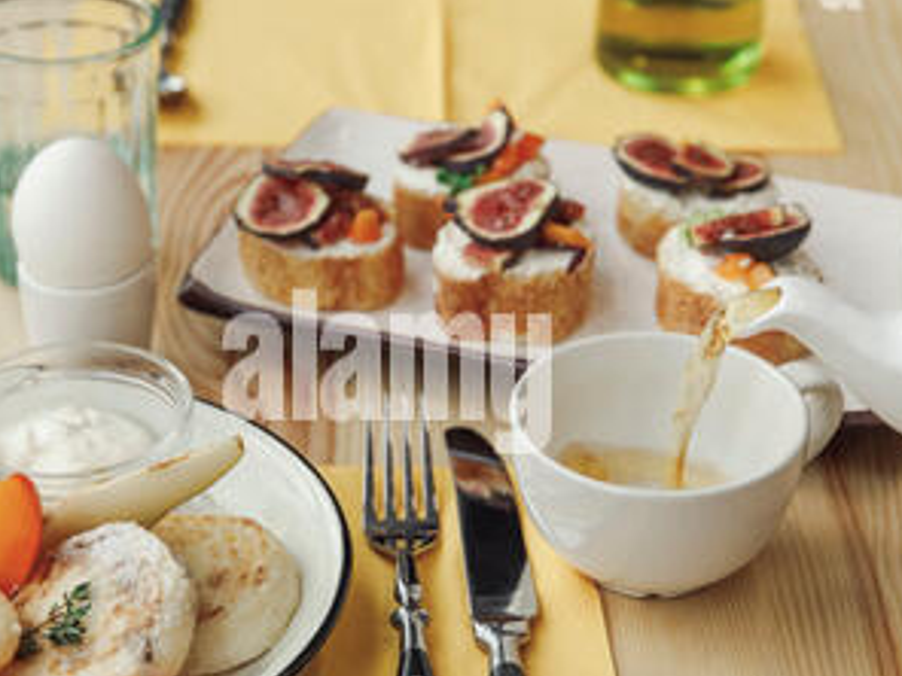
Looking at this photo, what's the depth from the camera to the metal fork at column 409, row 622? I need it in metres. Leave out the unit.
0.863
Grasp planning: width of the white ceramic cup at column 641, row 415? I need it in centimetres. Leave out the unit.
11.3
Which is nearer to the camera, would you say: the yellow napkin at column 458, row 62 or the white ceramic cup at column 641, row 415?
white ceramic cup
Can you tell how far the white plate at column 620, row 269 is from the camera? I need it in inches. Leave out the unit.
43.1
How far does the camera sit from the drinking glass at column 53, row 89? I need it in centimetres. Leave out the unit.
106.9
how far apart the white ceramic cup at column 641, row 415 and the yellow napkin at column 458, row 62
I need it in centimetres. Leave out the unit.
40.7
